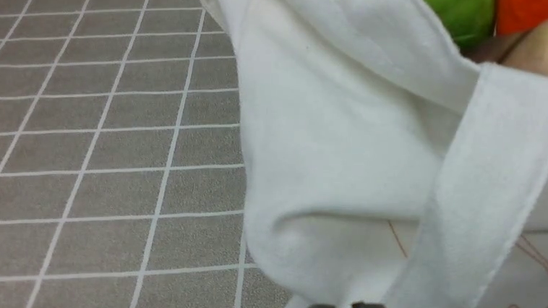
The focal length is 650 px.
**Report the depth value at the surface at 87,226.**
34.0 cm.

**What's the z-distance of the surface at 212,178 from the camera?**
36.4 cm.

**Looking at this photo, what's the depth of the surface at 90,129?**
40.8 cm.

**The surface at 151,142 — depth?**
39.4 cm.

